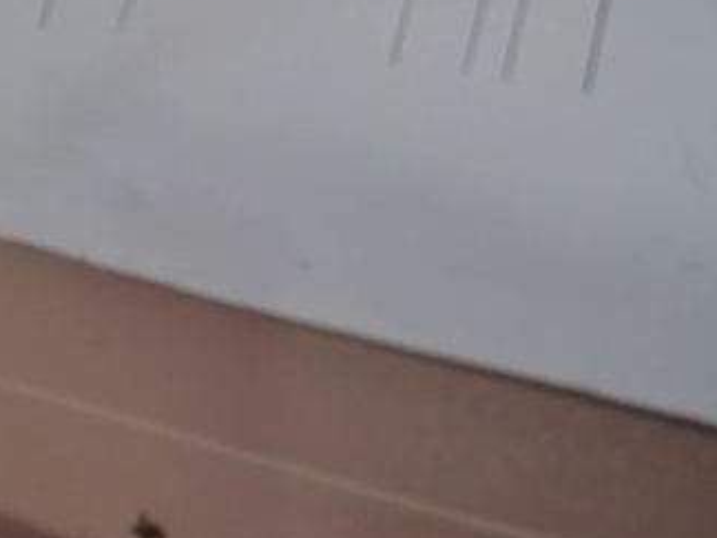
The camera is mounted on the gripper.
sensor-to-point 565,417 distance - 120mm
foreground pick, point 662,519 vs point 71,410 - Point 662,519
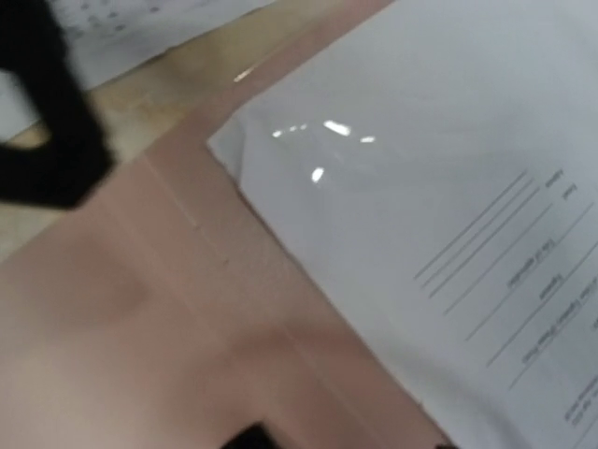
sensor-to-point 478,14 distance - 208mm
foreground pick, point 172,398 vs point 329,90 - Point 172,398
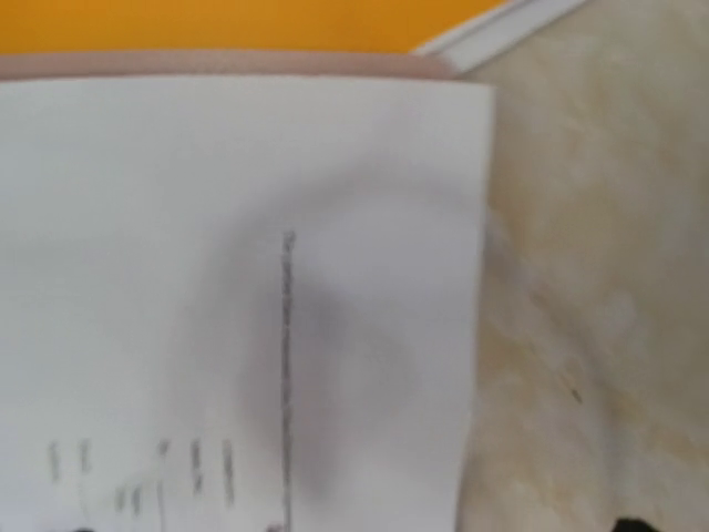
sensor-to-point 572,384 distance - 174mm
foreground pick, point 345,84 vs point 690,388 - Point 345,84
